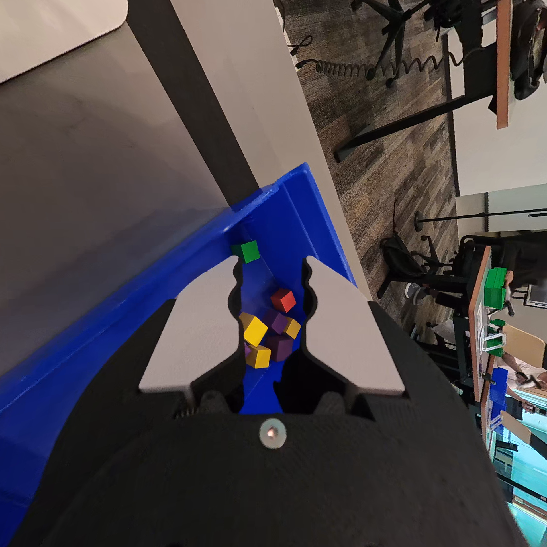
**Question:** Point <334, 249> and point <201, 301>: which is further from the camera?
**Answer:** point <334, 249>

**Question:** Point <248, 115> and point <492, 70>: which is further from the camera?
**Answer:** point <492, 70>

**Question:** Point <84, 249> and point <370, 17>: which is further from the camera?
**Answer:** point <370, 17>

